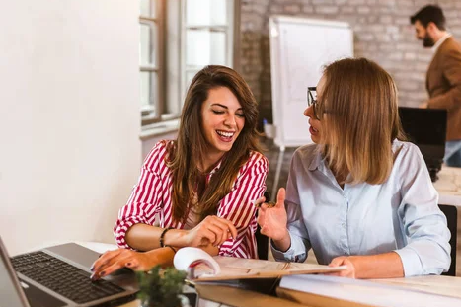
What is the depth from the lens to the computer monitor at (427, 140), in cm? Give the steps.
Opposite edges: (437, 109), (433, 182)
Real size parallel to the image plane ≈ 38.1 cm
Size in the image = √((437 − 433)² + (182 − 109)²) = 73 px
Focal length ≈ 570 px
Distance from the camera = focal length × real size ÷ size in the image = 570 × 38.1 ÷ 73 = 297.5 cm
